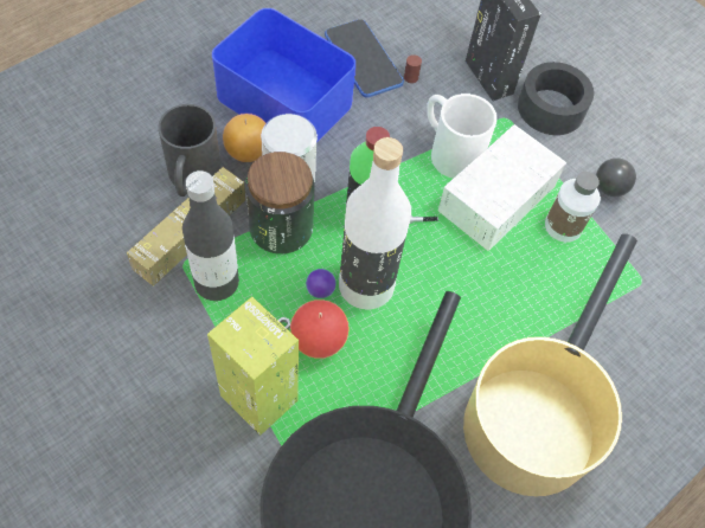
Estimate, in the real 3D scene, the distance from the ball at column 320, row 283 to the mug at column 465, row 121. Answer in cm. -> ~34.6 cm
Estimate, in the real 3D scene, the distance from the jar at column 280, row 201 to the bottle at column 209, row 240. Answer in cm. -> ~11.1 cm
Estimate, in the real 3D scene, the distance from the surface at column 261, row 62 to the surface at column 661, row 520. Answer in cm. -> ~135.4 cm
